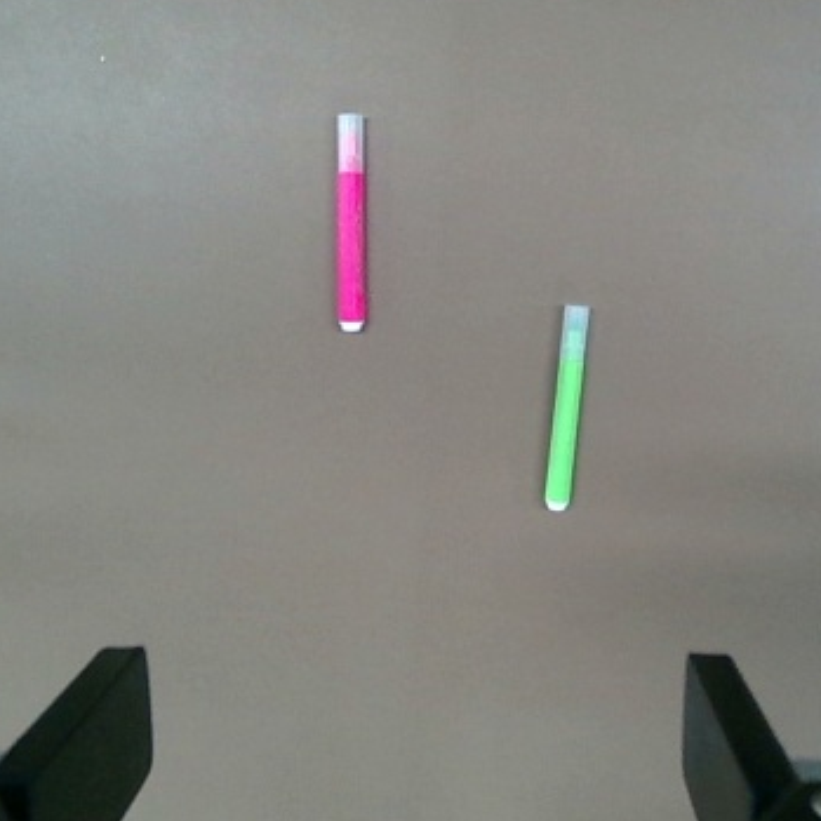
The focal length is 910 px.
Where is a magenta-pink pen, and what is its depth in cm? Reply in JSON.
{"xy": [349, 123], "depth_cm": 55.6}
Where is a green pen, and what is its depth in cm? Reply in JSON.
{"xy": [572, 323], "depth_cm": 57.3}
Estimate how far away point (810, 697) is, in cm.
61.3
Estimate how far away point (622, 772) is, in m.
0.618
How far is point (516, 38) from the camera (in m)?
0.557
